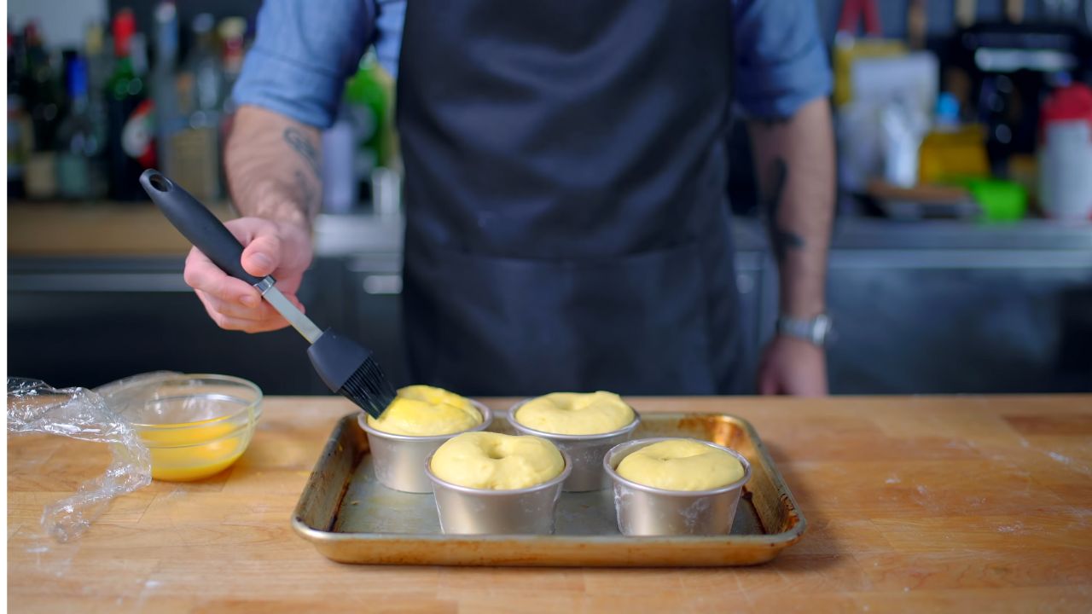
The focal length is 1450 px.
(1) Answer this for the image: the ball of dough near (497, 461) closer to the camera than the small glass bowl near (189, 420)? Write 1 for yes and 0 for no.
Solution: 1
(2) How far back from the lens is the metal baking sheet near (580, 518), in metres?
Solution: 0.975 metres, roughly.
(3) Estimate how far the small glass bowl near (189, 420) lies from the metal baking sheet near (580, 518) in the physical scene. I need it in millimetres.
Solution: Just about 318 millimetres.
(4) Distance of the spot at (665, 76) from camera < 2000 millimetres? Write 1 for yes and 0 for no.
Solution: 1
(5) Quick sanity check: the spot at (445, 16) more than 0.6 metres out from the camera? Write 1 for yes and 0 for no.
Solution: 1
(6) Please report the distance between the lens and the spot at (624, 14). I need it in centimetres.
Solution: The camera is 125.7 centimetres from the spot at (624, 14).
